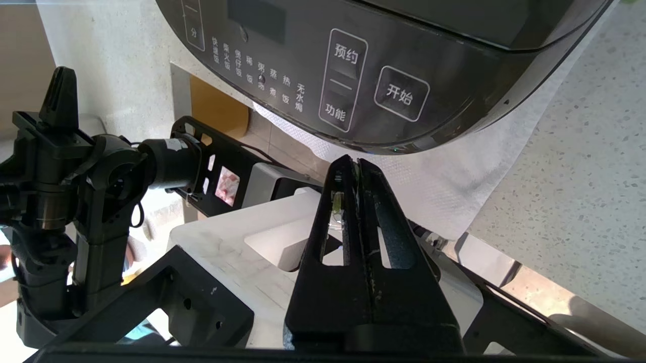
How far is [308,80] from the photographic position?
166 mm

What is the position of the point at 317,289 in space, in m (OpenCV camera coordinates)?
(-0.002, 0.027, 0.081)

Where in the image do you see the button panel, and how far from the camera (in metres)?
(383, 75), 0.138 metres

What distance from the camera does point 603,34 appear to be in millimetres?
242

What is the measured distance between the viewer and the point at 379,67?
0.452ft

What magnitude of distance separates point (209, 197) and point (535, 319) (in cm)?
52.8

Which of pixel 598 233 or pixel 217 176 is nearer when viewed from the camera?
pixel 598 233

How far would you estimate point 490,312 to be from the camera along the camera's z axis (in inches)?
14.32

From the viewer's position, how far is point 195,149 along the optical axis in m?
0.587

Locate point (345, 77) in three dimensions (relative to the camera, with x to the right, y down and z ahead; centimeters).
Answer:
(1.0, -4.9, 15.1)

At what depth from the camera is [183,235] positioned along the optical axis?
281mm

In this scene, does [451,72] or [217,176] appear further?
[217,176]

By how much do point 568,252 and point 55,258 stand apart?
2.096ft

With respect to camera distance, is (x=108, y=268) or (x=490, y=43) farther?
(x=108, y=268)

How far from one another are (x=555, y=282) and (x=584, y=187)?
0.357 feet

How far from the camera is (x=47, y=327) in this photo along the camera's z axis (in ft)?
1.558

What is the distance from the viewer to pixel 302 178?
51.2cm

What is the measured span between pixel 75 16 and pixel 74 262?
64.4 centimetres
